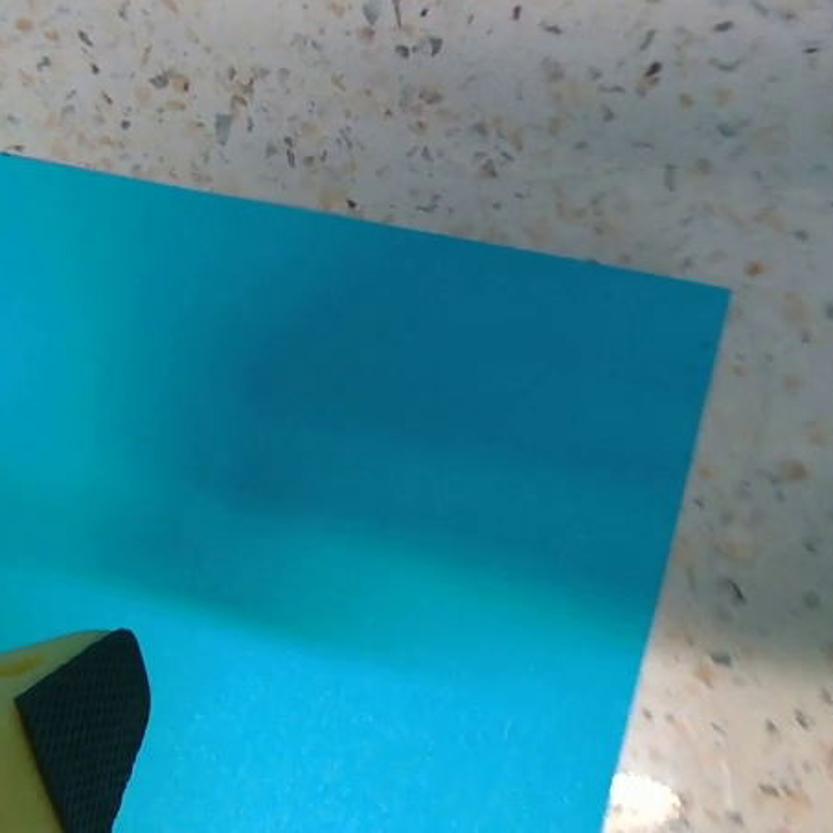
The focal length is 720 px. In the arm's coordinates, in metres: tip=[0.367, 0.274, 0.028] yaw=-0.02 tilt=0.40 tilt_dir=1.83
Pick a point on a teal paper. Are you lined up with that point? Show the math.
Teal paper: pixel (365, 466)
Where the gripper would land: (503, 617)
Gap right in the picture ≈ -0.021 m
Gap up in the picture ≈ 0.024 m
Picture right, in the arm's axes = (cos(yaw), sin(yaw)) = (cos(-0.02), sin(-0.02)) = (1.000, -0.020)
Picture up, in the arm's axes = (-sin(yaw), cos(yaw)) = (0.020, 1.000)
Move = gap right · picture right + gap up · picture up = -0.021 · (1.000, -0.020) + 0.024 · (0.020, 1.000) = (-0.021, 0.024) m
Target = tip + move = (0.367, 0.274) + (-0.021, 0.024) = (0.346, 0.298) m
Length of the move = √((-0.021)² + 0.024²) = 0.032 m
Lined up (within 0.02 m)? 0.032 ≥ 0.02, so no
